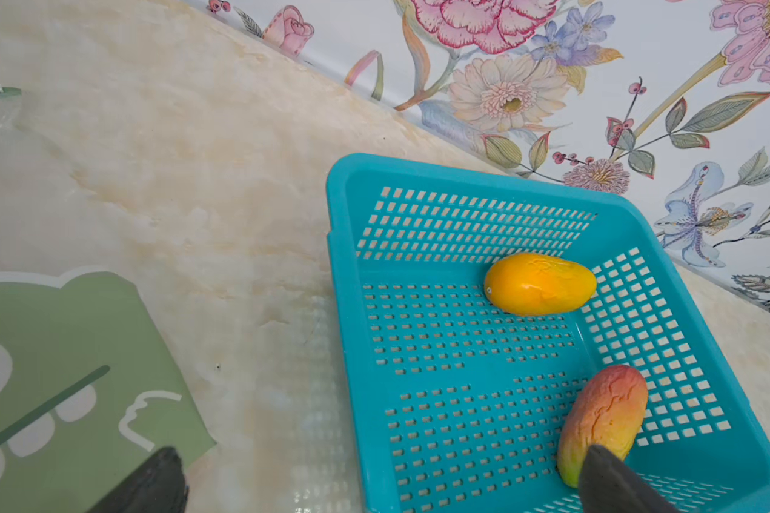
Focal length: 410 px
finger-to-yellow mango near (x=536, y=284) gap: 31.1 centimeters
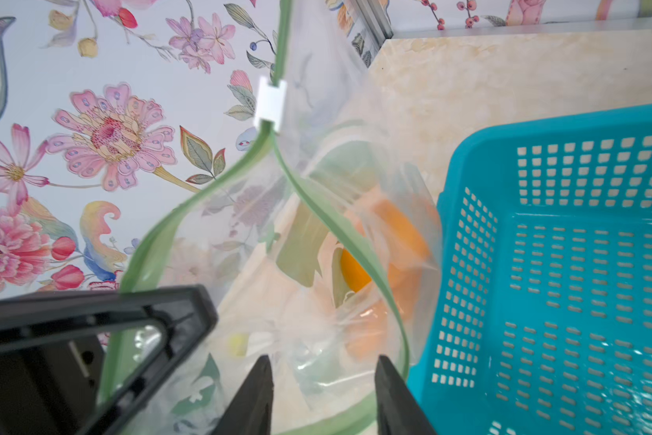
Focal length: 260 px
finger-to-teal basket near (x=563, y=374) gap: 25.3 centimeters
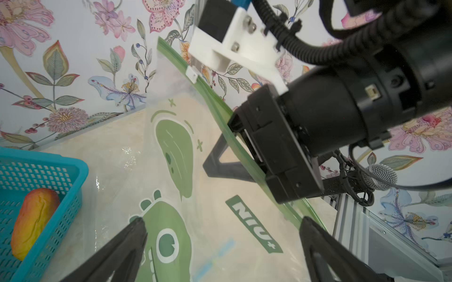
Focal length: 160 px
finger-to-teal basket near (x=43, y=170) gap: 41.3 centimeters
